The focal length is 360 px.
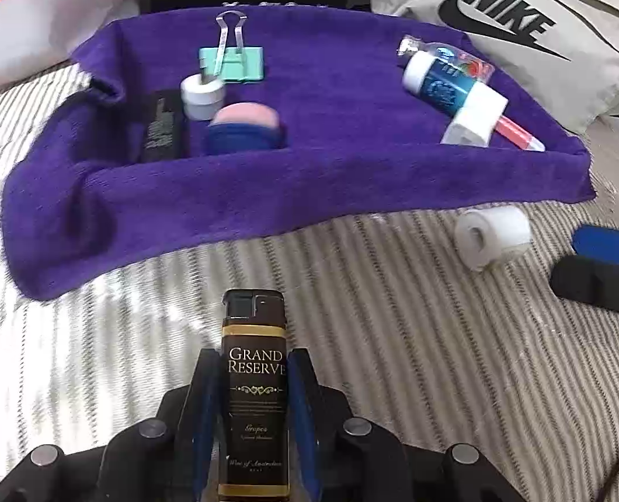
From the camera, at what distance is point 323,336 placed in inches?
5.34

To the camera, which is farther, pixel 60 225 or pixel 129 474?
pixel 60 225

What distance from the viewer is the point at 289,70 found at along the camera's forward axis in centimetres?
24.1

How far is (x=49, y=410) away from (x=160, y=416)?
0.201 ft

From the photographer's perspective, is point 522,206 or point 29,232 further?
point 522,206

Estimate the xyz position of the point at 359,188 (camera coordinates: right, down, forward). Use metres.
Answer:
(0.022, -0.028, 0.156)

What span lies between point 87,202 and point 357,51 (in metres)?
0.265

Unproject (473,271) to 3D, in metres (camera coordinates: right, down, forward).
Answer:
(0.083, 0.010, 0.167)

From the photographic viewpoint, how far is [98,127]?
5.63 inches

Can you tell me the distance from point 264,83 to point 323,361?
0.603ft

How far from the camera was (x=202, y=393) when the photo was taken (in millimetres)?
91

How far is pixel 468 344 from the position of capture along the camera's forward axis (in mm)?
144

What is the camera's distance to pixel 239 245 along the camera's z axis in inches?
6.03

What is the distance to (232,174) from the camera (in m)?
0.131

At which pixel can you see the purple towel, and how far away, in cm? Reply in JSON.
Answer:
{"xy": [316, 189], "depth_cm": 14.8}

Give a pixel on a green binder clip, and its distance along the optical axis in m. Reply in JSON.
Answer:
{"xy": [232, 58], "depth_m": 0.214}

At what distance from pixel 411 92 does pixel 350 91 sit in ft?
0.164

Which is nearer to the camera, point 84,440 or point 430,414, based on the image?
point 84,440

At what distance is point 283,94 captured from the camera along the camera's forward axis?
21.9 centimetres

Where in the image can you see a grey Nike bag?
(520, 16)
